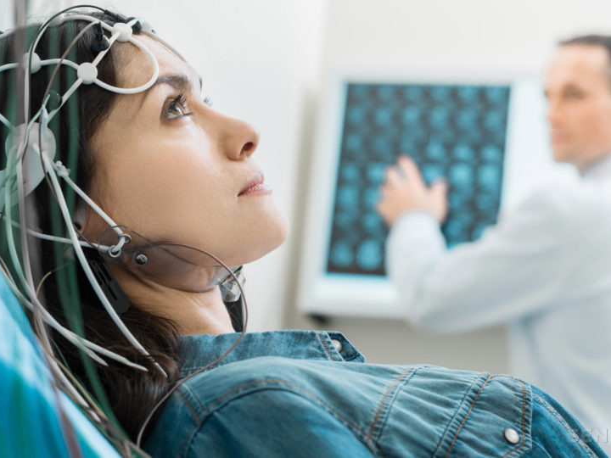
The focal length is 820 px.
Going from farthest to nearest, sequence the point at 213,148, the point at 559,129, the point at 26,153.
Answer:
1. the point at 559,129
2. the point at 213,148
3. the point at 26,153

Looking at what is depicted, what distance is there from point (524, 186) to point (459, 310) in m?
0.43

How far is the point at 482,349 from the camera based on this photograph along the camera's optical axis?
1.85 meters

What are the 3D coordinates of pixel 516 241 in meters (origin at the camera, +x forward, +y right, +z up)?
(1.50, 0.39, -0.02)

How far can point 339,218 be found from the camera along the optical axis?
6.44 feet

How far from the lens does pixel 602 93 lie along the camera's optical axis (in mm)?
1583

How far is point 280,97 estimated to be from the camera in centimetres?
166

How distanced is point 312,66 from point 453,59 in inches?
13.9

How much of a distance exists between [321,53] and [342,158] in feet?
1.01

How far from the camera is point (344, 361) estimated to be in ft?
2.40

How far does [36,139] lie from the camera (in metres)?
0.64

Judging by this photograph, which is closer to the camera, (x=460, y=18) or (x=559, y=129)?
(x=559, y=129)

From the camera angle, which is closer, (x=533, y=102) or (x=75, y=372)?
(x=75, y=372)

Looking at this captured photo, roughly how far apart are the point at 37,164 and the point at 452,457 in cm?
39

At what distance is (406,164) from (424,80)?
218 millimetres

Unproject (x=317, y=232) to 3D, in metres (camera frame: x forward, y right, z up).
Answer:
(1.95, 0.03, -0.01)

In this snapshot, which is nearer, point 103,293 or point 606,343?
point 103,293

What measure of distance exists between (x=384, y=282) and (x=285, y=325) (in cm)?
27

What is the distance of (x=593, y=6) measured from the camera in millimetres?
1951

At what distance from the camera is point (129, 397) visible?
1.97ft

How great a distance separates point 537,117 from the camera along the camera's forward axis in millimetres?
1888

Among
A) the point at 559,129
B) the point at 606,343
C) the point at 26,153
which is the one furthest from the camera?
the point at 559,129

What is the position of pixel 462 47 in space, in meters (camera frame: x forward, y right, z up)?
(2.02, 0.39, 0.45)
